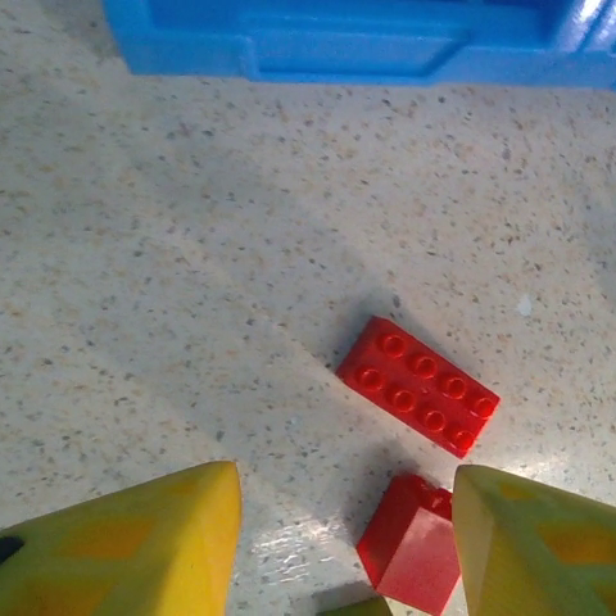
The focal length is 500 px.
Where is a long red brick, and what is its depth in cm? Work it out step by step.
Location: (419, 386)
Edges: (398, 418), (439, 354)
Apparent span = √((439 - 398)² + (418 - 354)²) = 76 px
Real span ≈ 3.1 cm
Depth = focal length · real span / apparent span = 500 · 3.1 / 76 = 20.4 cm
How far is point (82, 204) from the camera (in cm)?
19.4
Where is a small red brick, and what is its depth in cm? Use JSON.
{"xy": [410, 546], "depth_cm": 19.6}
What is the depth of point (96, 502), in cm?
7.3
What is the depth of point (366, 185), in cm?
21.6
